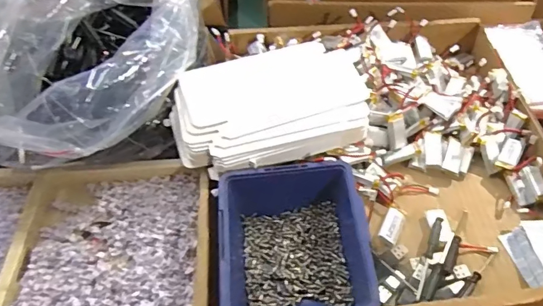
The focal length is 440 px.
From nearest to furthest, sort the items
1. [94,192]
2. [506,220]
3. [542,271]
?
1. [542,271]
2. [506,220]
3. [94,192]

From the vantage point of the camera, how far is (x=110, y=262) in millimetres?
426

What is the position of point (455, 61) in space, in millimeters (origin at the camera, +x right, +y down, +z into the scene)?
(251, -125, 564)

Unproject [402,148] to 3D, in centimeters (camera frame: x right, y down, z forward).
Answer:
(14.8, -0.5, 48.0)

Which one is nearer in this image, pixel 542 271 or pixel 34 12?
pixel 542 271

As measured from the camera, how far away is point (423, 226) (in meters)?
0.436

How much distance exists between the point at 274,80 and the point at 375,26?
178 millimetres

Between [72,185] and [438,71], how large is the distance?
1.424ft

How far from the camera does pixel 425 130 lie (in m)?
0.479

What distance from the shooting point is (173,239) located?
43.2 centimetres

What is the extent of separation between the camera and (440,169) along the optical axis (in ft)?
1.553

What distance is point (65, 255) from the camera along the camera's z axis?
0.431 m

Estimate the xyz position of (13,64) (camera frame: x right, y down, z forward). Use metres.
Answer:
(-0.233, -0.083, 0.441)

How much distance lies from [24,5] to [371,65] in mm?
352

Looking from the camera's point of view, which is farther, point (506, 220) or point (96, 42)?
point (96, 42)

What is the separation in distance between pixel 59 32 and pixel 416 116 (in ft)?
1.249

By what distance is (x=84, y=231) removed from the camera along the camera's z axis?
45.1cm

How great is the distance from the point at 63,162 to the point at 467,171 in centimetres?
41.0

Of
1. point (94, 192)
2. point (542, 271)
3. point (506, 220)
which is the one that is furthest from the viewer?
point (94, 192)

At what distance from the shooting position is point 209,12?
1.939 ft

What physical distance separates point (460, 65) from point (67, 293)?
1.657 feet

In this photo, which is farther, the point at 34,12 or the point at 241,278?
the point at 34,12

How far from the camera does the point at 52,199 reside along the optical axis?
0.471m
